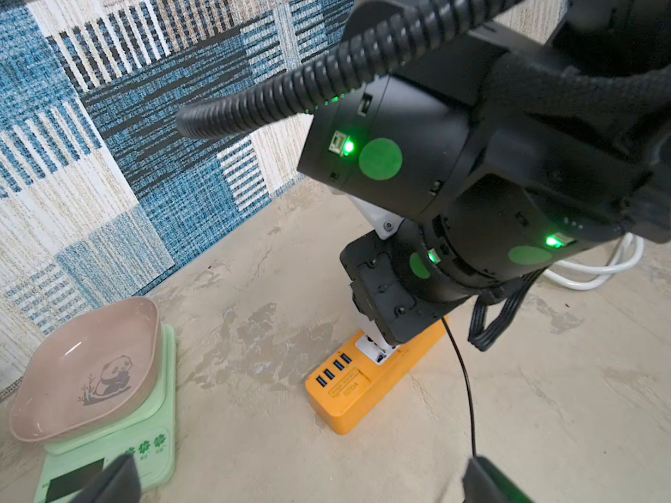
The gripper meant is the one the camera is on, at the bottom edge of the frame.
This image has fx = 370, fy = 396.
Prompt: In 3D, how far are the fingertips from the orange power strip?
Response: 23.7cm

